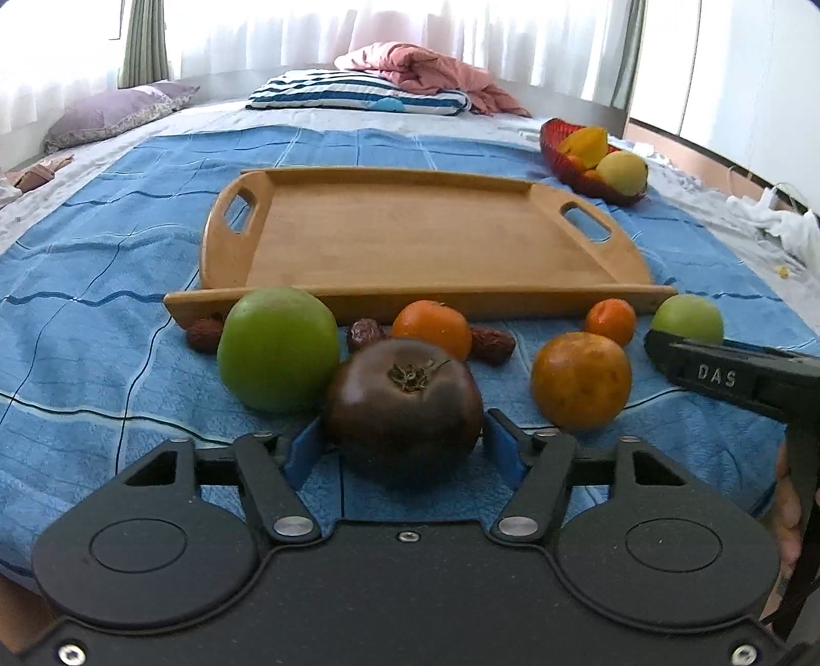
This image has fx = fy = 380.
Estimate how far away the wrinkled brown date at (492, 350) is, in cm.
21.7
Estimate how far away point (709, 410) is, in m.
0.182
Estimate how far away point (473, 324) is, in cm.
23.8
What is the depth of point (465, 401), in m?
0.139
